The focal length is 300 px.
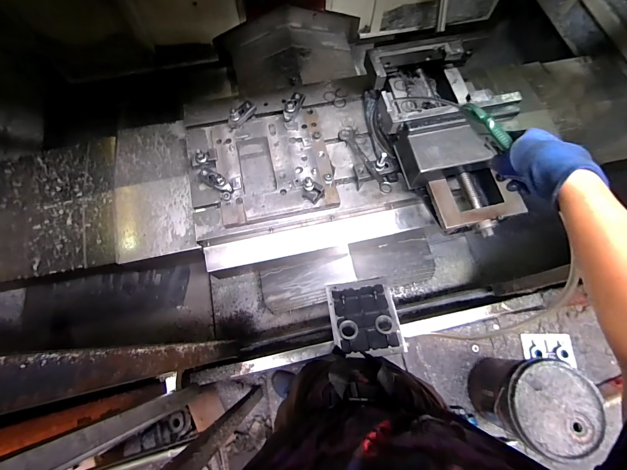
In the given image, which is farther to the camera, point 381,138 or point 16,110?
point 16,110

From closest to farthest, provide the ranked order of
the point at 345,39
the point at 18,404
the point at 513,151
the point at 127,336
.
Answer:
the point at 18,404 → the point at 513,151 → the point at 127,336 → the point at 345,39

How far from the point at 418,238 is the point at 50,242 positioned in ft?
3.923

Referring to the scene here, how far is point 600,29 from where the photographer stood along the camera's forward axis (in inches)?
45.00

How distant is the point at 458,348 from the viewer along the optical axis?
130.2cm

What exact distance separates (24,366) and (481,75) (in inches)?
54.38

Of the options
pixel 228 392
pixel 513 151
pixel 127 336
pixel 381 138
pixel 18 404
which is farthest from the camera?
pixel 228 392

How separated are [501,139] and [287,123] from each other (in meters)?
0.626

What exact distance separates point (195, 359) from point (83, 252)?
575 millimetres

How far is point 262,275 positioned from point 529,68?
124.8cm

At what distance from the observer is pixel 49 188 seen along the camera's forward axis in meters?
0.922

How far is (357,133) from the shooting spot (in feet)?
3.065

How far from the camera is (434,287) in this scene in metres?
1.151

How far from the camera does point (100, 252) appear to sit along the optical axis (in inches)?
34.29

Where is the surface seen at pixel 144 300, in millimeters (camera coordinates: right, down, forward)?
(-681, 264, 1196)

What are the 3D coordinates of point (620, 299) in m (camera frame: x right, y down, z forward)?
(0.311, 0.065, 0.301)

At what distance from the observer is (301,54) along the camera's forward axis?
136.7 centimetres

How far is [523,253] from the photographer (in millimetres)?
1208

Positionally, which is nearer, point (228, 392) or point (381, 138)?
point (381, 138)

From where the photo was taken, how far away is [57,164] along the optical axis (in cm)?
96.7

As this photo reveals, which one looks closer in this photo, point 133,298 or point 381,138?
point 381,138

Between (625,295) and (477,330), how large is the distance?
1.151 metres

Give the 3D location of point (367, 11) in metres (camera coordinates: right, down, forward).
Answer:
(0.251, -1.034, 1.376)
